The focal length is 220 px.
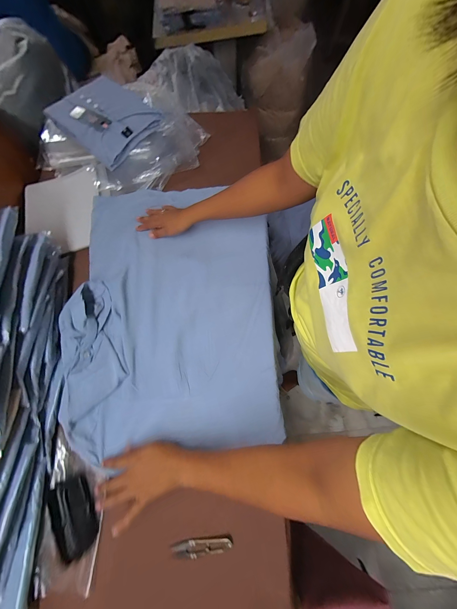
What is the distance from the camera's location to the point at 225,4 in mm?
976

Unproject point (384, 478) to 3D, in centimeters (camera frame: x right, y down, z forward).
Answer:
(12.2, 13.5, 17.0)

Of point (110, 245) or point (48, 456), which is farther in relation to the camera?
point (110, 245)

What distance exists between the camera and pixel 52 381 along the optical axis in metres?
0.435

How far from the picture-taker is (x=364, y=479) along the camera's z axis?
0.183 metres

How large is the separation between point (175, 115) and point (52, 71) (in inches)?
17.37

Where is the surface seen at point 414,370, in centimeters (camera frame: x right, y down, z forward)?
(13.2, 4.7, 15.6)

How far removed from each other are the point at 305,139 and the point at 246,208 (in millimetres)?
166

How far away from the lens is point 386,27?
160 millimetres

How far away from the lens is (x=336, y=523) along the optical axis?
0.218 m

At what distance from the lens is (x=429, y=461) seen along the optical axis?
0.147m

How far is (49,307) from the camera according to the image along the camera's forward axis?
44.1 centimetres

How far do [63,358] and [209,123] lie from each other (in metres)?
0.739

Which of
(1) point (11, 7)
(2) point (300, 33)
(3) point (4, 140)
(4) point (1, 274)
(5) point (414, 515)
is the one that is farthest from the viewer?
(1) point (11, 7)

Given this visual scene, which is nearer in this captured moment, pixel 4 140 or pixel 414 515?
pixel 414 515

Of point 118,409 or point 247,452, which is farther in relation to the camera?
point 118,409

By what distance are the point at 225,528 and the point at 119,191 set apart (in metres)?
0.782

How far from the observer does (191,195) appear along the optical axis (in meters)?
0.591

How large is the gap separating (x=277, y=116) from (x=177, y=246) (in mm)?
1173

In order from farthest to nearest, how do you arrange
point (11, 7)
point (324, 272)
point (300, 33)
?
point (11, 7) > point (300, 33) > point (324, 272)

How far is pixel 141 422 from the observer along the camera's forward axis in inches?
16.13

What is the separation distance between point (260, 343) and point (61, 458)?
0.433 m

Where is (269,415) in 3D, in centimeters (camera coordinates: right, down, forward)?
(7.8, 21.1, 41.6)
